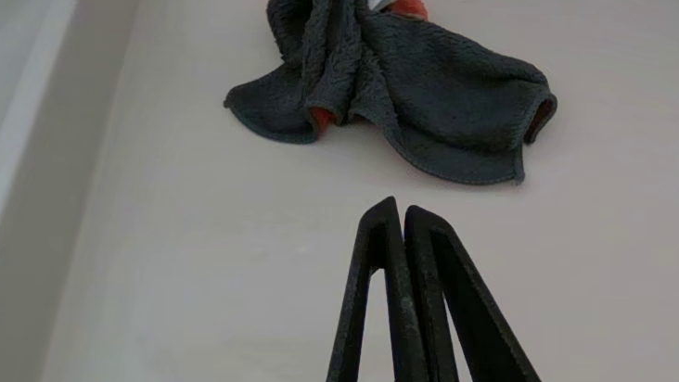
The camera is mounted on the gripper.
> camera to the spot at [141, 368] distance pls
Report lengths in cm.
It's 27.1 cm away.
> camera to the spot at [14, 163] distance pls
Report lengths in cm.
It's 27.6 cm away.
> camera to the spot at [470, 99] distance pls
Report lengths in cm.
It's 33.1 cm away.
> camera to the spot at [186, 341] distance pls
Report lengths in cm.
It's 27.7 cm away.
> camera to the spot at [598, 93] distance pls
Report lengths in cm.
It's 35.5 cm away.
> camera to the spot at [208, 332] distance pls
Report lengths in cm.
It's 28.0 cm away.
> the depth at the spot at [121, 118] (cm)?
The camera is 36.0 cm from the spot at [121, 118].
